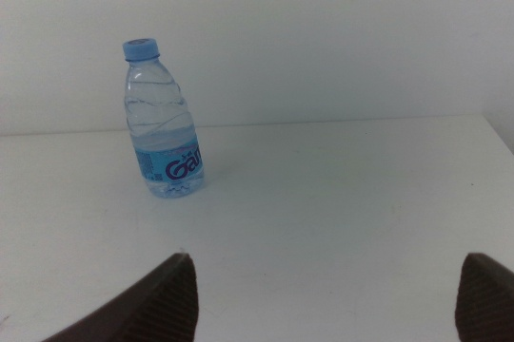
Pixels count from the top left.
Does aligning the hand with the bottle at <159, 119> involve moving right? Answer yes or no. no
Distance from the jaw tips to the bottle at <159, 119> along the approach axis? Approx. 33.0 cm.
